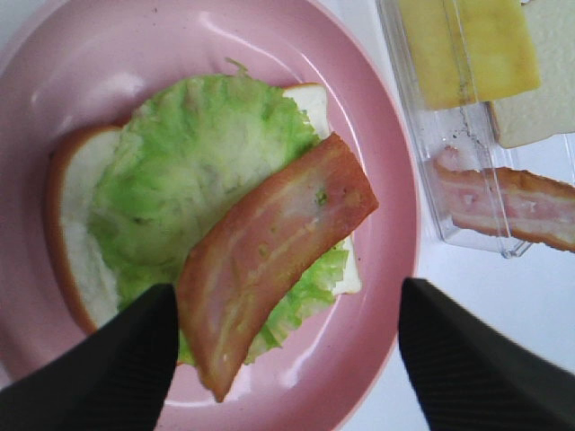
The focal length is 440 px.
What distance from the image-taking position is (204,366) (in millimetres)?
146

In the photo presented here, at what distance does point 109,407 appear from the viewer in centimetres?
7.7

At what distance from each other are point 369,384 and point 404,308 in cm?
12.1

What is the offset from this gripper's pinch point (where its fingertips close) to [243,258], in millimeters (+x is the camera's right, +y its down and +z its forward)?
(-16, -8, 44)

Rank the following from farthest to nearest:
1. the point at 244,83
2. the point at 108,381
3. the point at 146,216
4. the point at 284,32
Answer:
the point at 284,32
the point at 244,83
the point at 146,216
the point at 108,381

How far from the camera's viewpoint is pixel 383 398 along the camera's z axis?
27.3 cm

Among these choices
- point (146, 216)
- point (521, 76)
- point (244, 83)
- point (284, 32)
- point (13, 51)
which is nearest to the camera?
point (13, 51)

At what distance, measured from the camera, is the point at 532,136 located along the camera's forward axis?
34.0 centimetres

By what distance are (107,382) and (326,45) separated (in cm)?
18.3

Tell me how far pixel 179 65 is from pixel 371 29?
5.60 inches

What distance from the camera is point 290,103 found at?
0.643 feet

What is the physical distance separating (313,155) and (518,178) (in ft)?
0.429

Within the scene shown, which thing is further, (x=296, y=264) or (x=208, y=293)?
(x=296, y=264)

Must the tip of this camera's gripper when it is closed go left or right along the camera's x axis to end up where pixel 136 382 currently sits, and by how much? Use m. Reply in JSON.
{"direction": "left", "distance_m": 0.030}

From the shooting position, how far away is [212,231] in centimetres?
16.7

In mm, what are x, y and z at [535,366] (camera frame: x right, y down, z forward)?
(42, 29, 76)

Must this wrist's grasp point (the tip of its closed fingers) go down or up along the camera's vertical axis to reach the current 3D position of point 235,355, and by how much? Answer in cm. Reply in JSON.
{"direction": "down", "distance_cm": 2.3}

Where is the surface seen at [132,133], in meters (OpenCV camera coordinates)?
(-0.053, -0.022, 0.153)

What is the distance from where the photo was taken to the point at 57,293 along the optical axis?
15.6cm

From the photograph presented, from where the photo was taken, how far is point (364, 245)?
0.825 ft

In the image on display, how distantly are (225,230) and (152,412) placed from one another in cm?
7.6

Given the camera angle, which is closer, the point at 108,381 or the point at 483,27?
the point at 108,381

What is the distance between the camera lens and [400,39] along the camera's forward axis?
28.3 cm

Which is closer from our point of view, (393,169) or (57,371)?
(57,371)

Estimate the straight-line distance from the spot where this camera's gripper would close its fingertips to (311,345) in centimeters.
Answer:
11.9

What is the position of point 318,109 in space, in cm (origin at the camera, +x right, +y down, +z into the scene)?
(1.6, -4.1, 21.3)

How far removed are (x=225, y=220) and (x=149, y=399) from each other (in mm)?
80
